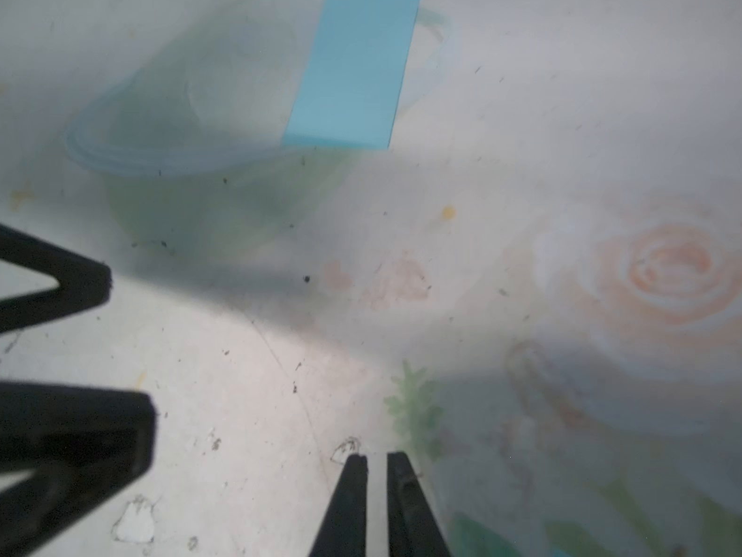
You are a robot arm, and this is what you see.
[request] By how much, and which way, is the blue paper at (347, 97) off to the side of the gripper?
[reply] Left 1.4 centimeters
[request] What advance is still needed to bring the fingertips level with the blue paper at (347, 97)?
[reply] 14.7 centimeters
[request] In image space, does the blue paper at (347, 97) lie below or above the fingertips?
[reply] Above
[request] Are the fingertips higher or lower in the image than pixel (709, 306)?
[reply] Lower
